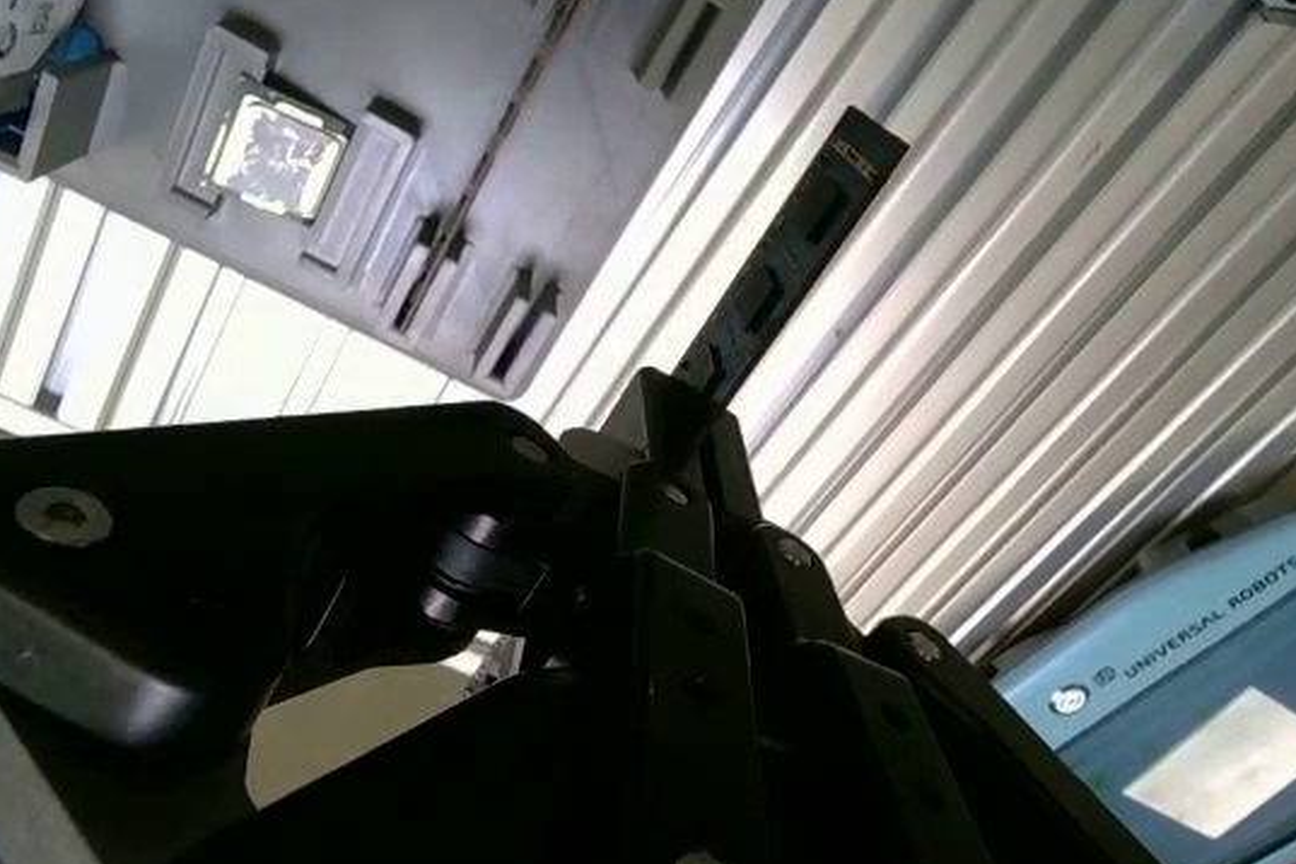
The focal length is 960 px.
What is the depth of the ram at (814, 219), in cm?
14.2
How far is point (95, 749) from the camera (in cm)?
6.8
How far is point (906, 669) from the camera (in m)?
0.113
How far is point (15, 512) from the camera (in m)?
0.071
